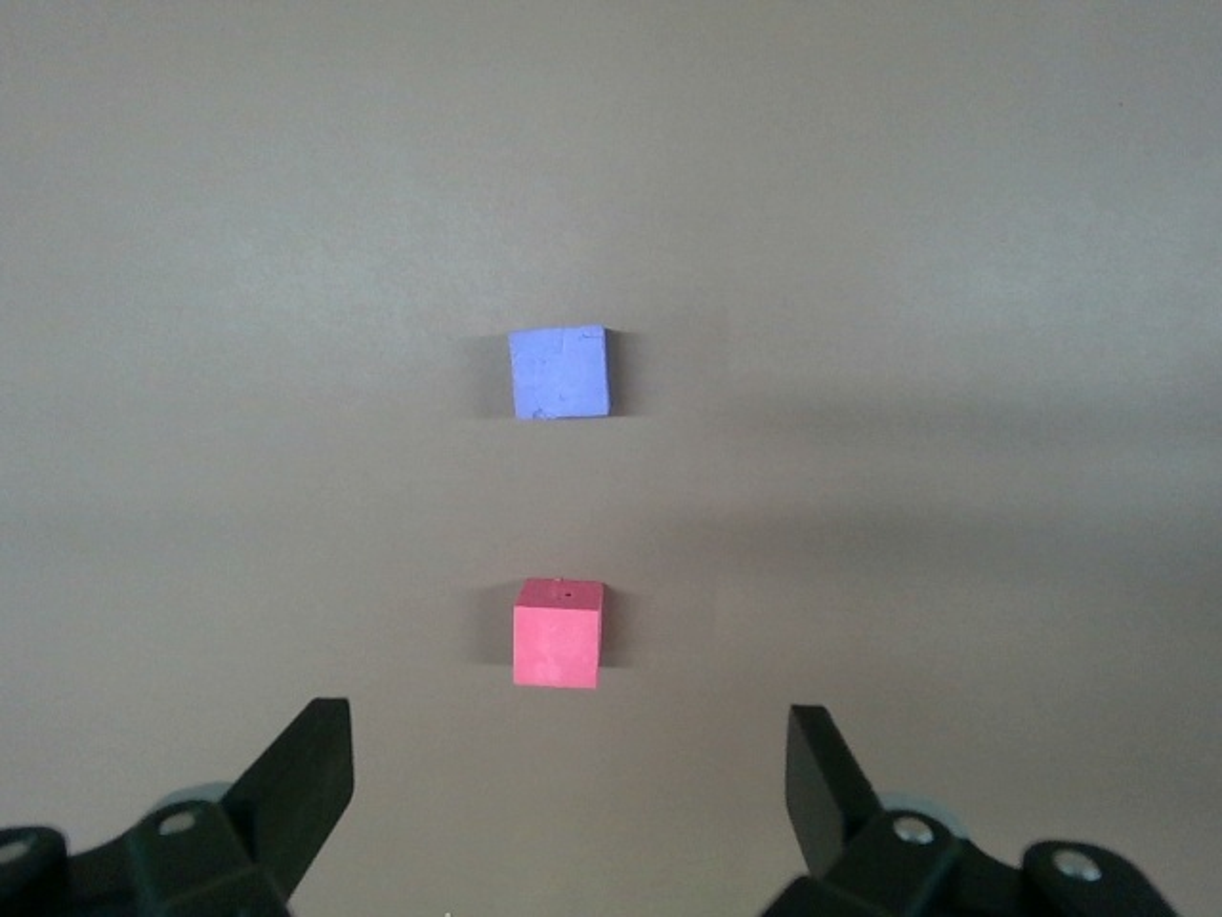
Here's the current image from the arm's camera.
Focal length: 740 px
**Sweeping a ruler's edge bottom-to-top across the picture, which object does it meet first, the purple-blue cube located at x=562, y=381 or the red-pink cube located at x=558, y=612?**
The red-pink cube

**A scan reads the image's pixels row by row starting from the bottom. Which does it reach first, the purple-blue cube located at x=562, y=381 or the red-pink cube located at x=558, y=612?**
The red-pink cube

